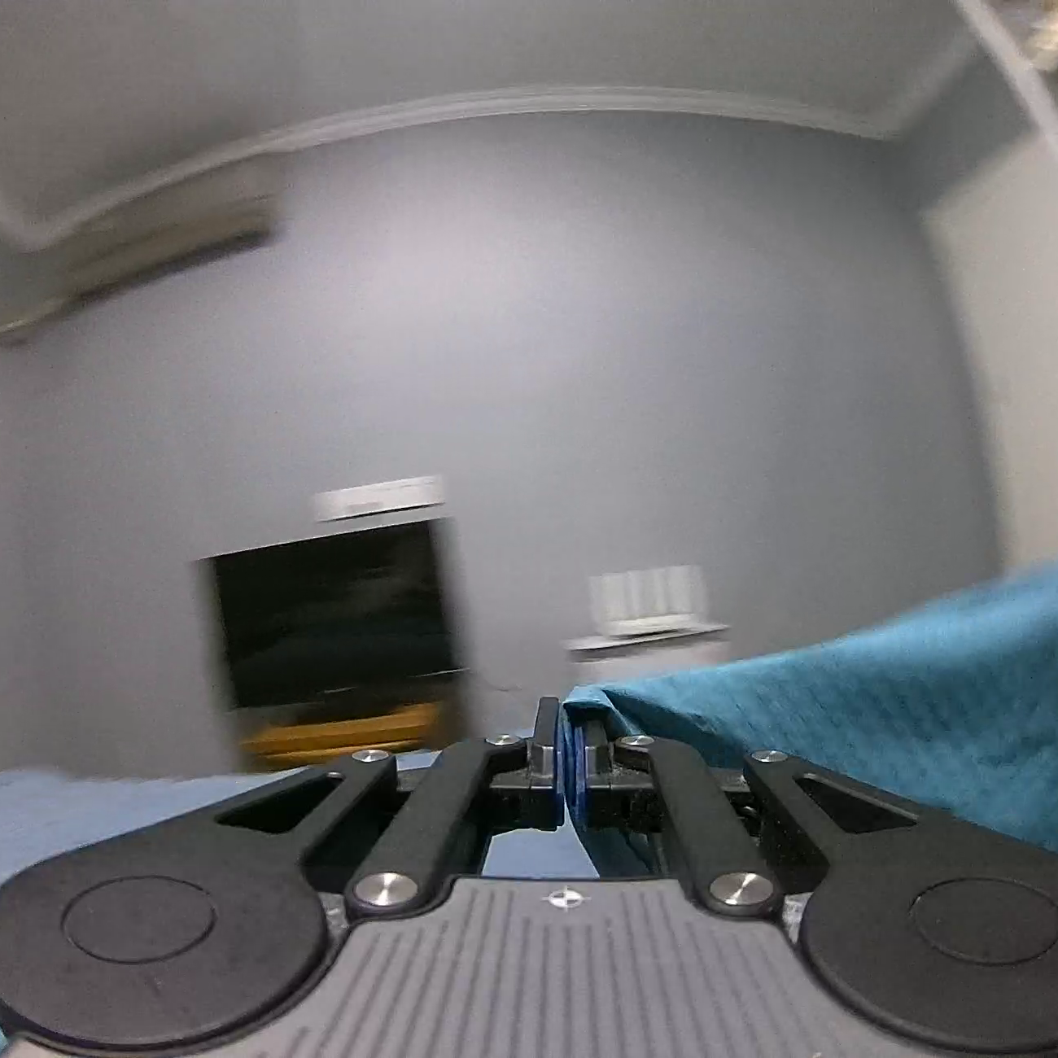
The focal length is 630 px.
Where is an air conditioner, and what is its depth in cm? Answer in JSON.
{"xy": [128, 269], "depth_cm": 185.9}
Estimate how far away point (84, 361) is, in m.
1.84
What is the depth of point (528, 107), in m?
2.02
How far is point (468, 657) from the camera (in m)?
1.89
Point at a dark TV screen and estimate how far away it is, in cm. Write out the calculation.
Pixel: (334, 618)
Opposite edges: (323, 537), (346, 692)
Size in pixels = √((346 − 323)² + (692 − 537)²) = 157 px
Actual size ≈ 45.8 cm
Depth = focal length × actual size / size in pixels = 630 × 45.8 / 157 = 183.8 cm
